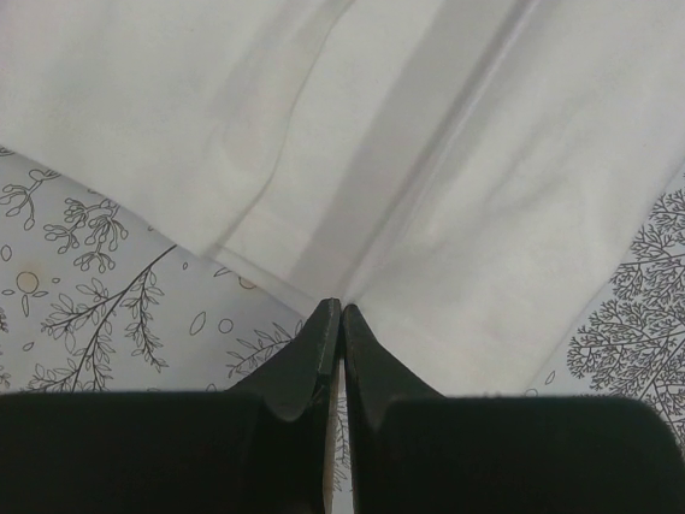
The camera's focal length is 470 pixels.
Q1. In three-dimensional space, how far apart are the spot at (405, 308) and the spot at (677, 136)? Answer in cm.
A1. Approx. 12.0cm

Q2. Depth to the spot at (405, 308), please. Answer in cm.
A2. Approx. 18.5cm

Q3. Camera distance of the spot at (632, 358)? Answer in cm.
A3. Approx. 19.3cm

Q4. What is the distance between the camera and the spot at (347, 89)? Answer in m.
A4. Approx. 0.171m

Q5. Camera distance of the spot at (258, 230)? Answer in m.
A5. Approx. 0.182m

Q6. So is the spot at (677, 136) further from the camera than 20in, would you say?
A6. Nope

